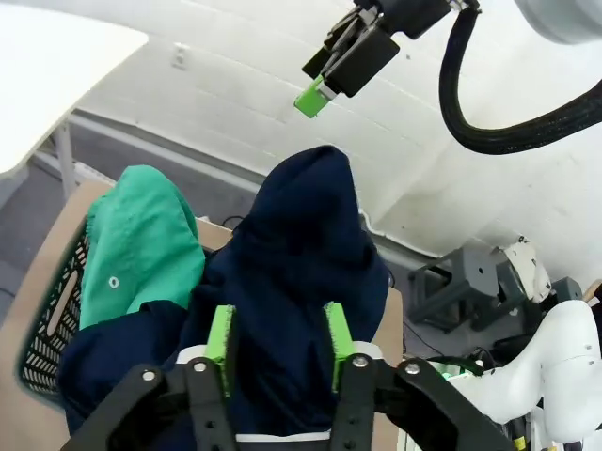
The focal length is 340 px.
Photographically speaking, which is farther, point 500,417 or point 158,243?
point 500,417

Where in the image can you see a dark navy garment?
(301, 255)

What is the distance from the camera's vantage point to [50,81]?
560mm

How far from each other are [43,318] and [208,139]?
1509 millimetres

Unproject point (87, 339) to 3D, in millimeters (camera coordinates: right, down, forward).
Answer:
(-153, 80, 203)

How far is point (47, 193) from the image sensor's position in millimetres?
1308

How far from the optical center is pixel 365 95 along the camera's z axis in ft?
4.363

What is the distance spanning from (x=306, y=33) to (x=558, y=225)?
1780 mm

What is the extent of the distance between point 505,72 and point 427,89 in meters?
0.348

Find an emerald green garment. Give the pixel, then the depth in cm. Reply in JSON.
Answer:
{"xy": [142, 244], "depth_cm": 27.8}

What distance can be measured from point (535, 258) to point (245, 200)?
1.753 meters

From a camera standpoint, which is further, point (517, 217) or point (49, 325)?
point (517, 217)

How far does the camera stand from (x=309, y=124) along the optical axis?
4.905 ft

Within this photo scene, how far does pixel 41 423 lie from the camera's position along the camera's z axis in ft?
0.899

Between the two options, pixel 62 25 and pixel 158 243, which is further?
pixel 62 25

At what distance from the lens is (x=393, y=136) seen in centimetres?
146.4

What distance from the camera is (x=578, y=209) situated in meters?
1.512

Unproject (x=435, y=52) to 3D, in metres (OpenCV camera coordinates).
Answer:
(0.517, -0.676, 1.118)

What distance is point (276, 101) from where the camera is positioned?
4.669 feet
